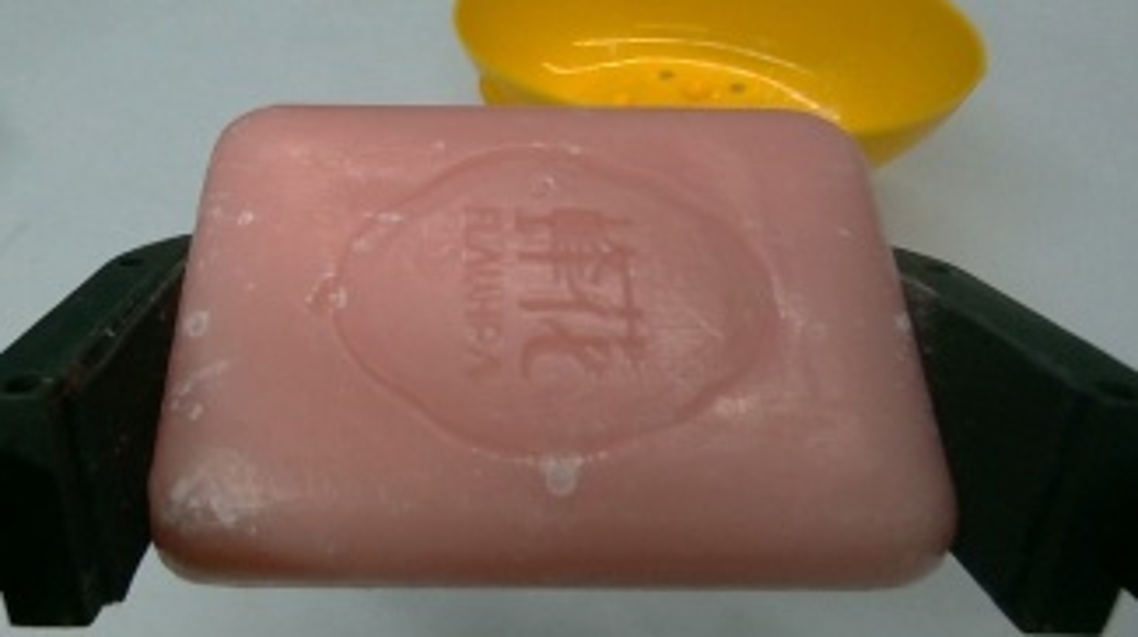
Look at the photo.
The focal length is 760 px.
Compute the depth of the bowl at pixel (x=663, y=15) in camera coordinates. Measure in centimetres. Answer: 21.8cm
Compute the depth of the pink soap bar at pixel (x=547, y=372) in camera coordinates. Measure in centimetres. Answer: 7.0cm
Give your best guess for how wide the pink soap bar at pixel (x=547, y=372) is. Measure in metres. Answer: 0.048m
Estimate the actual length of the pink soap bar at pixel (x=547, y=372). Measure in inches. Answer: 2.8in
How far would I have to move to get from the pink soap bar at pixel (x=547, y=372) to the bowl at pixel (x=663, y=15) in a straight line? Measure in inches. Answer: 6.9in
